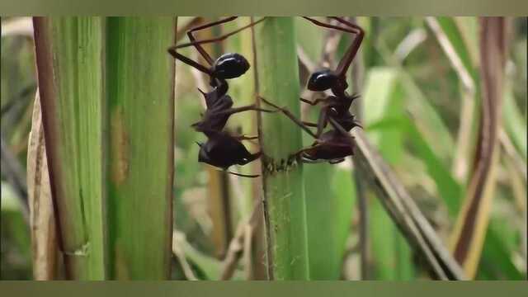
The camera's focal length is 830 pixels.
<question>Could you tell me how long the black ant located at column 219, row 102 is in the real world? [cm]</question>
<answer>Roughly 1.1 cm.</answer>
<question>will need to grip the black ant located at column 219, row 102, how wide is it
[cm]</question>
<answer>Looks like 0.4 cm.</answer>
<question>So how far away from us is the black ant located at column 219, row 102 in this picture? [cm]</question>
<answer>It's 5.8 cm away.</answer>
